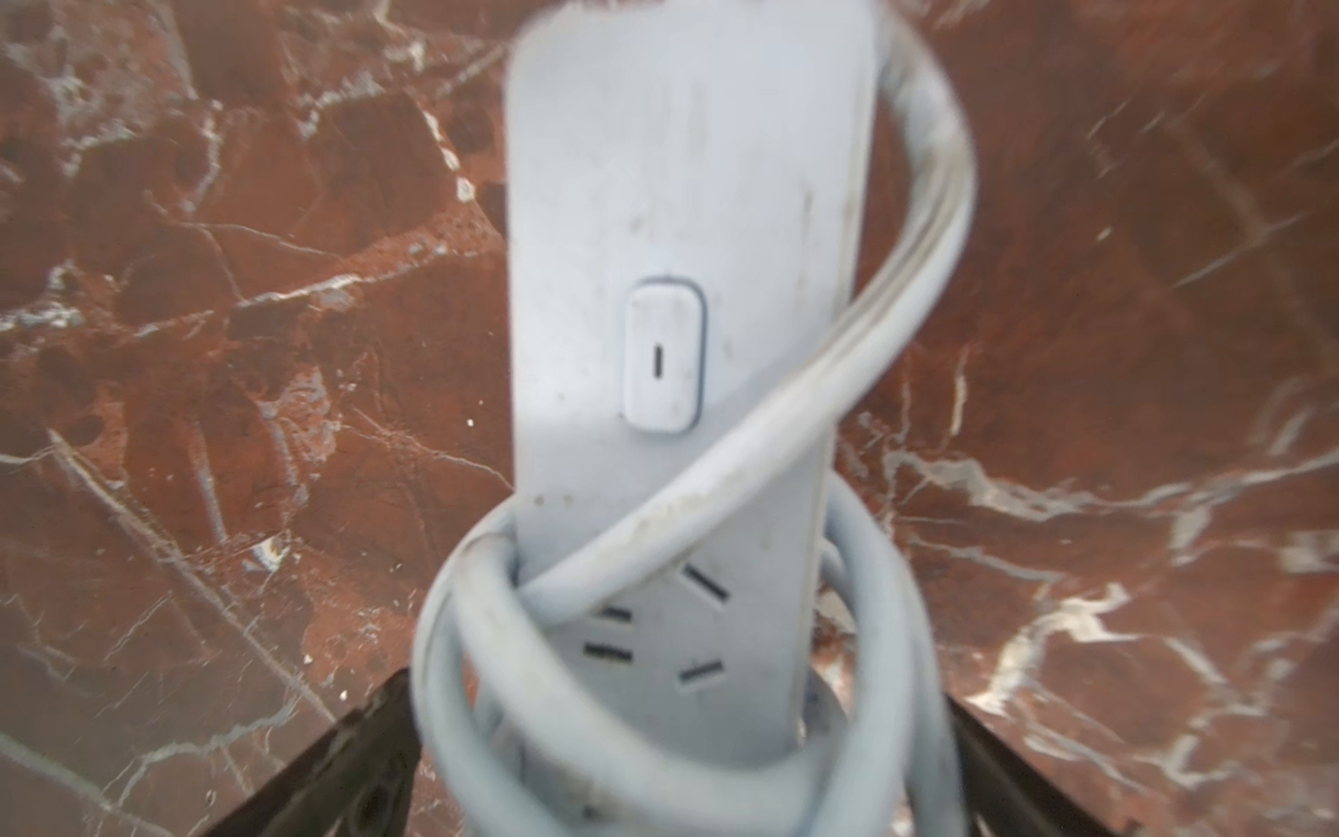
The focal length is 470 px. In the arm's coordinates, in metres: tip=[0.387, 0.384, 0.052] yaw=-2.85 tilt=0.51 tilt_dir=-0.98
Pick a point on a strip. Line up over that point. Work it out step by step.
Strip: pixel (682, 183)
Spot straight below the gripper: (677, 623)
Offset right in the picture ~ 0.009 m
Offset up in the picture ~ 0.078 m
Picture right, in the arm's axes = (cos(yaw), sin(yaw)) = (cos(-2.85), sin(-2.85)) = (-0.958, -0.287)
Picture up, in the arm's axes = (-sin(yaw), cos(yaw)) = (0.287, -0.958)
Move = offset right * picture right + offset up * picture up = 0.009 * (-0.958, -0.287) + 0.078 * (0.287, -0.958) = (0.014, -0.077) m
New position = tip + move = (0.387, 0.384) + (0.014, -0.077) = (0.401, 0.307) m
Distance to move = sqrt(0.014**2 + (-0.077)**2) = 0.078 m
Lined up already (within 0.02 m)? 0.078 >= 0.02, so no
